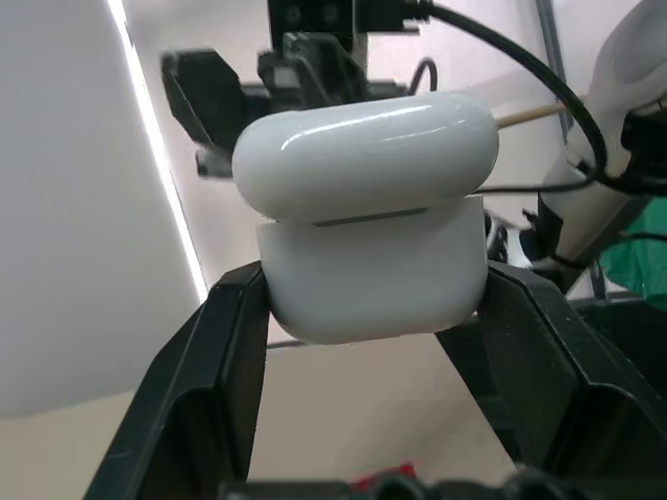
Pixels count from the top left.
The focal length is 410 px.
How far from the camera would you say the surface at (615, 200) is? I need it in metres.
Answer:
0.271 meters.
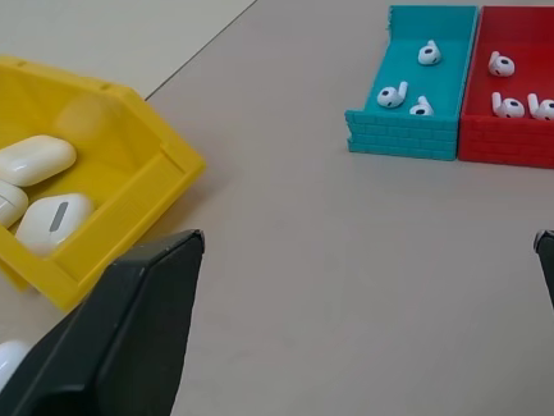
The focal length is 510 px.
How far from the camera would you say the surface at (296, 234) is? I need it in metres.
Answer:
0.289 meters.
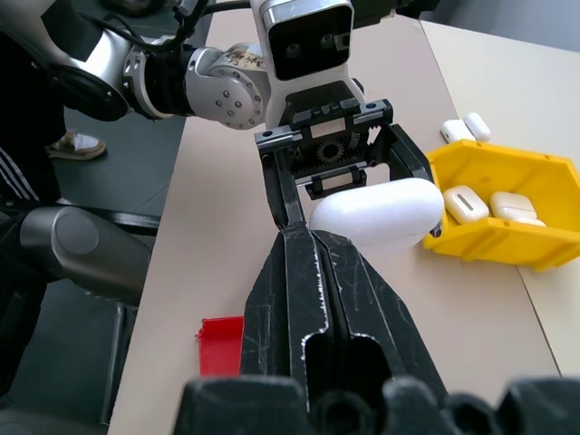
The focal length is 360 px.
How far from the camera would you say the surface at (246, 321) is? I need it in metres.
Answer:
0.063 meters.
